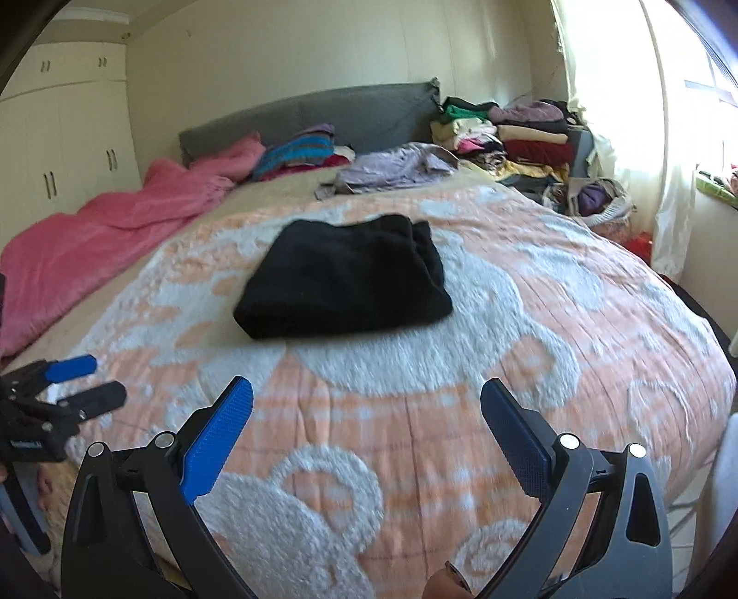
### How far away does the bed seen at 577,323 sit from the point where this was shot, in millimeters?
220 millimetres

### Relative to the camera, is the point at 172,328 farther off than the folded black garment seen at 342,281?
yep

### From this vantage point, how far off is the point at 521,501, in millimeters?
121 millimetres

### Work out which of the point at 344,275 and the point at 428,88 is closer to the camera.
the point at 344,275

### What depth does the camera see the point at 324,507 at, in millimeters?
139 millimetres

